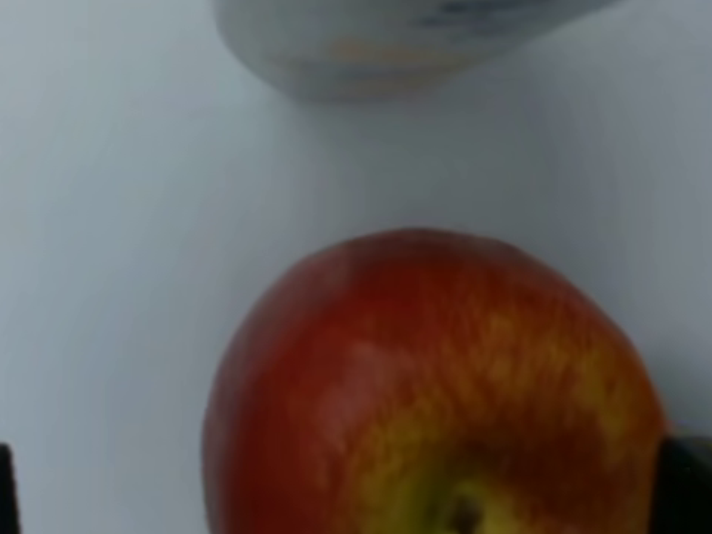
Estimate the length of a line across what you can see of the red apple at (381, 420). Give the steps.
Physical span ≈ 7.0 cm
Opposite edges: (212, 420), (662, 420)
Span in the image = 662 - 212 = 450 px
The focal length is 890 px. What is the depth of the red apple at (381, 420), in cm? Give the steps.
Depth = focal length × physical span / span in the image = 890 × 7.0 / 450 = 13.8 cm
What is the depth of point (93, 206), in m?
0.19
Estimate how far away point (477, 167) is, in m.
0.20
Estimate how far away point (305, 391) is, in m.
0.13
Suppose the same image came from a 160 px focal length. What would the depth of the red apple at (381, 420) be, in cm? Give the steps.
Depth = focal length × physical span / span in the image = 160 × 7.0 / 450 = 2.5 cm
